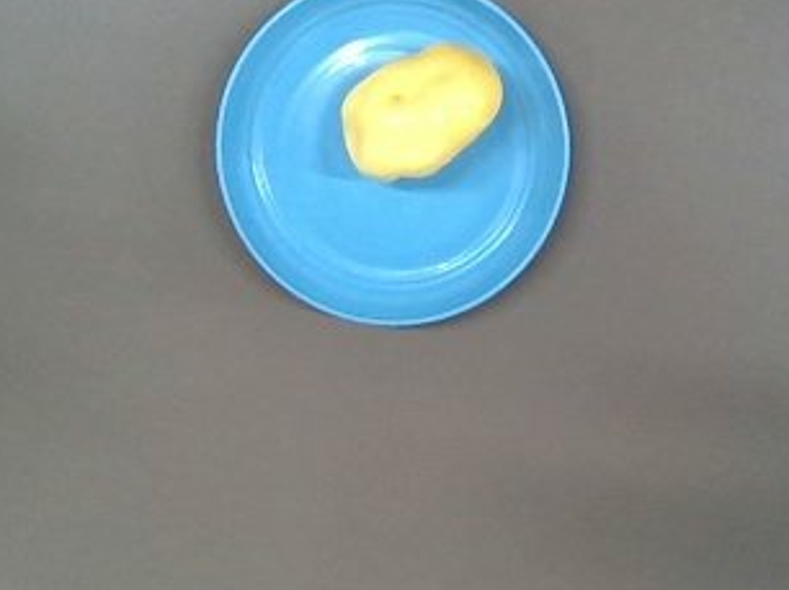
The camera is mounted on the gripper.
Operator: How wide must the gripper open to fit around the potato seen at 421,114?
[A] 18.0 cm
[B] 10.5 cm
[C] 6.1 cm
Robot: C
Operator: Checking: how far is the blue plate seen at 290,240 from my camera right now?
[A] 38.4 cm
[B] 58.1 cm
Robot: B
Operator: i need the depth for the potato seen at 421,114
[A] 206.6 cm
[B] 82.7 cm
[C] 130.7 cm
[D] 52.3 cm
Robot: D
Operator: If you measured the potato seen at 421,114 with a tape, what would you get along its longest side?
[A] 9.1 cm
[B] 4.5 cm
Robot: A
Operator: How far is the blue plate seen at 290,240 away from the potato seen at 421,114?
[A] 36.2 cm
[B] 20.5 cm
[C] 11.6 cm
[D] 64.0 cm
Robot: C
